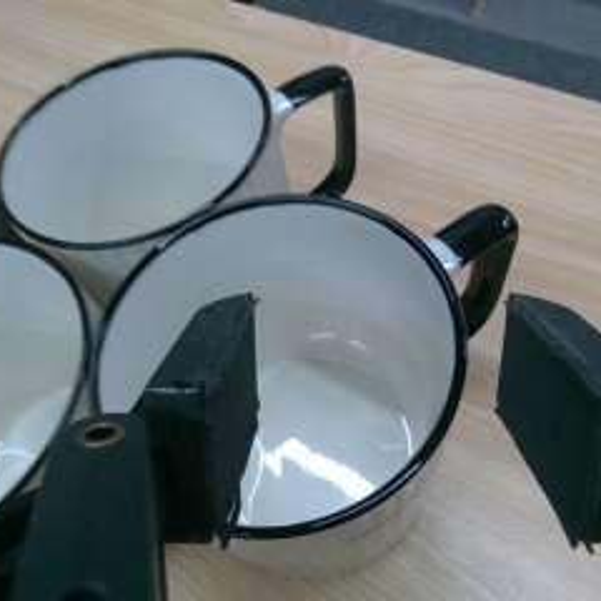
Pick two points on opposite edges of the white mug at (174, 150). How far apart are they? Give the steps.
True span ≈ 12.2 cm
Edge pixels: (16, 225), (345, 71)
Apparent span = √((345 - 16)² + (225 - 71)²) = 363 px
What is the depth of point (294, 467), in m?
0.202
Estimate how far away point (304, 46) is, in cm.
34.5
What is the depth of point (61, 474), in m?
0.059
